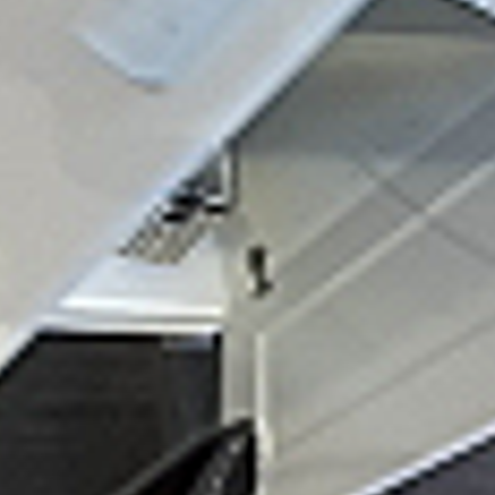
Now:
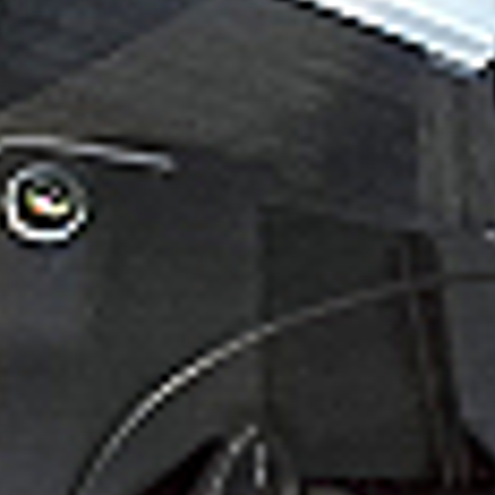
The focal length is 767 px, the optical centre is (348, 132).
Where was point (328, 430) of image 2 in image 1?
out of view
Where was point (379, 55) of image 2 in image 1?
[111, 360]
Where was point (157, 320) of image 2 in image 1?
out of view
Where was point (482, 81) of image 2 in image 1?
[219, 344]
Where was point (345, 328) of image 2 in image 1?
out of view
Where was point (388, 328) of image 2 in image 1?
out of view
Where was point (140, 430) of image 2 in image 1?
out of view
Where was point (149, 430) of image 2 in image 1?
out of view
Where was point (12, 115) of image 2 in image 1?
out of view
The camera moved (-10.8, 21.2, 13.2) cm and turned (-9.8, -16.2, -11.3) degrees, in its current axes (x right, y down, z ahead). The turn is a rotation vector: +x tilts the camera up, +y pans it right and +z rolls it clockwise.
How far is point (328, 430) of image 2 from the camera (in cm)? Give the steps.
Match in image 1: out of view, so can't triangulate
Estimated depth: about 60.9 cm
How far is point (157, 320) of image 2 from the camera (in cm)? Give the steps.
Match in image 1: out of view, so can't triangulate
Estimated depth: about 54.7 cm
